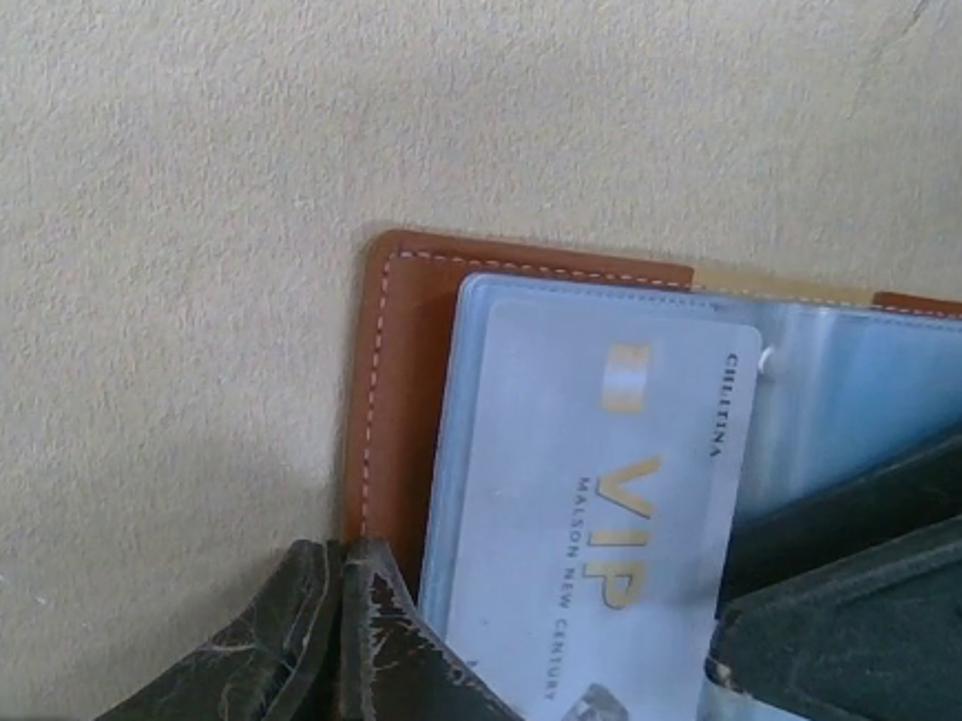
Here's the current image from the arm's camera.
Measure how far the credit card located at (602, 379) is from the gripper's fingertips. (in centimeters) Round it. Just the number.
5
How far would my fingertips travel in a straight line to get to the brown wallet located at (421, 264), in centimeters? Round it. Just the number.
5
